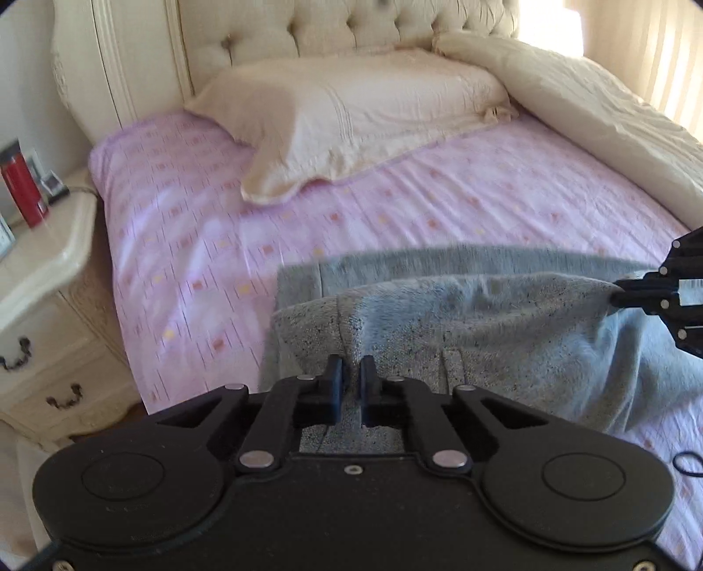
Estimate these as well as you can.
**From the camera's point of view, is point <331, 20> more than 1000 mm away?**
no

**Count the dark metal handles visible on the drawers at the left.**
Two handles

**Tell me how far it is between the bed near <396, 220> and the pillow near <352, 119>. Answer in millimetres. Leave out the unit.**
188

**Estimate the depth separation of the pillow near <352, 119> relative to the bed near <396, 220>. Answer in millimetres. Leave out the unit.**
67

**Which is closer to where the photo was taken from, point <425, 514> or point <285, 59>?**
point <425, 514>

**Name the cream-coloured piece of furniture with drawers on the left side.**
A nightstand

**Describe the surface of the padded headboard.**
It is tufted, with button-like dimples across the padding.

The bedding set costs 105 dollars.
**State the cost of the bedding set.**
105 dollars

